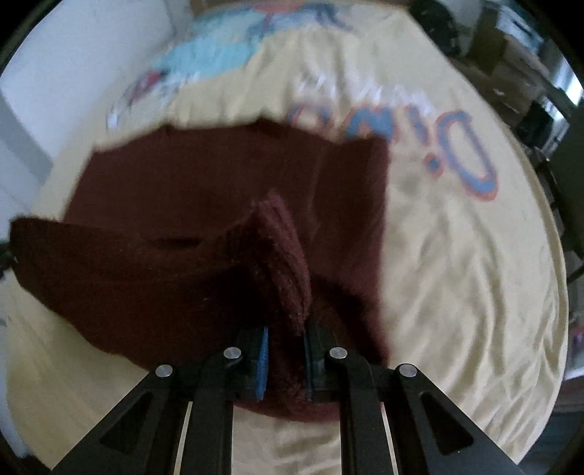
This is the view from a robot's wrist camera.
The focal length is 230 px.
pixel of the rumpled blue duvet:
can't see any rumpled blue duvet
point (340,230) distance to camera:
0.19 metres
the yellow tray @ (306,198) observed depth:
not visible
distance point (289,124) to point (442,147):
0.23 metres
